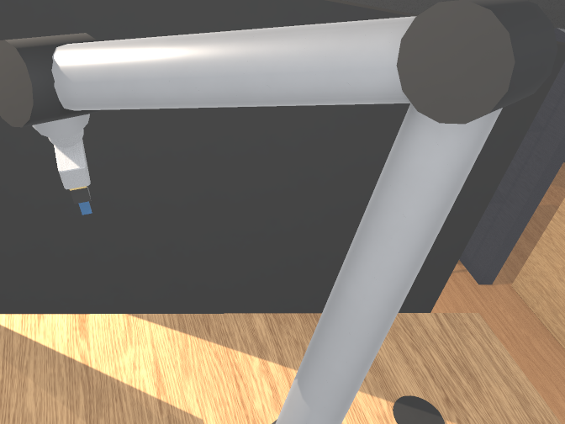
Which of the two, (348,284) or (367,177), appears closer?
(348,284)

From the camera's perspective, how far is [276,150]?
1248 millimetres

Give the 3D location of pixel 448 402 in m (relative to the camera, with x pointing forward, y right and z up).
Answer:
(1.232, 0.319, -0.366)

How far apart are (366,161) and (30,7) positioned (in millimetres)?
706

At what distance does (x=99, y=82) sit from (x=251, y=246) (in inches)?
30.28

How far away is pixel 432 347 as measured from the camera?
1.36 m

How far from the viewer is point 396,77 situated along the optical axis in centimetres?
53.2

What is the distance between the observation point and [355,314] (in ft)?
2.13

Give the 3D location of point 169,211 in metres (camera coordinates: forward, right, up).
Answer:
(1.260, -0.226, 0.001)

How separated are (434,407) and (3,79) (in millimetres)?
940

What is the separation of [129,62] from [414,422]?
84.5 centimetres

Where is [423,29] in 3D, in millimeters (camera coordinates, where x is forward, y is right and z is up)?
(504, 111, 144)

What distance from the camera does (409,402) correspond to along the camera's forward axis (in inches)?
47.14

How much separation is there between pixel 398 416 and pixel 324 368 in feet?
1.74

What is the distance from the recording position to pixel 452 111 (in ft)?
1.67

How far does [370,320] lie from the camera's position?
64.8 cm

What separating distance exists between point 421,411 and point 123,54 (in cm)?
87.1

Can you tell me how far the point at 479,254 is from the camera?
110.63 inches

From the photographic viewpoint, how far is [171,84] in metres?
0.62
